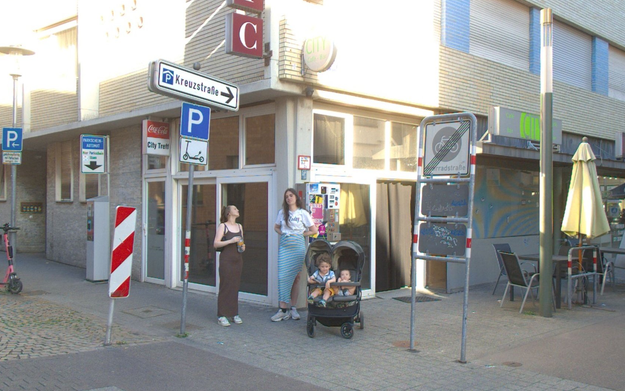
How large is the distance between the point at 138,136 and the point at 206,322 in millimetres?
5229

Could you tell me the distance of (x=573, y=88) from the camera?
1456 centimetres

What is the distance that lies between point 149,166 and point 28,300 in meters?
3.27

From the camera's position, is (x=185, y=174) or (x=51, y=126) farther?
(x=51, y=126)

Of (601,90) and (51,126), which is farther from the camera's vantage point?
(601,90)

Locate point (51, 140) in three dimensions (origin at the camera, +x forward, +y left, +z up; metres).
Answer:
(15.20, 6.67, 1.34)

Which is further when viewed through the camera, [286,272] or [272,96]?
[272,96]

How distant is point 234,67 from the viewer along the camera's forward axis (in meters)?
9.62

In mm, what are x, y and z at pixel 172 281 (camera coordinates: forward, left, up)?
(11214, 2633, -1540)

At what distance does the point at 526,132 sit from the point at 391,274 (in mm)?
3764

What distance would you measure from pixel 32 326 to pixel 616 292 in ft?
33.7

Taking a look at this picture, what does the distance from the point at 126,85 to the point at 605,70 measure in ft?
40.3

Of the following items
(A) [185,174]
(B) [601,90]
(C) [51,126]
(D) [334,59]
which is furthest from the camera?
(B) [601,90]

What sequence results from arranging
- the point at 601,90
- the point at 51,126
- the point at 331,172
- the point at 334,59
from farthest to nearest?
the point at 601,90 > the point at 51,126 > the point at 331,172 > the point at 334,59

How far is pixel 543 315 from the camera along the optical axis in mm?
9054

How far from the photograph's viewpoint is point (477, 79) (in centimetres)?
1164

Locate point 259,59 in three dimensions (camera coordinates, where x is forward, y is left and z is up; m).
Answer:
(8.33, 0.73, 1.80)

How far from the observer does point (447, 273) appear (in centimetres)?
1113

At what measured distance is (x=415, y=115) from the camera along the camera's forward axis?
1080cm

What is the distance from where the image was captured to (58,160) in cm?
1589

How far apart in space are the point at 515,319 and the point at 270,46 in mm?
5110

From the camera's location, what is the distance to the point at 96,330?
25.9 feet

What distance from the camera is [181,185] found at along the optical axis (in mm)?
11238
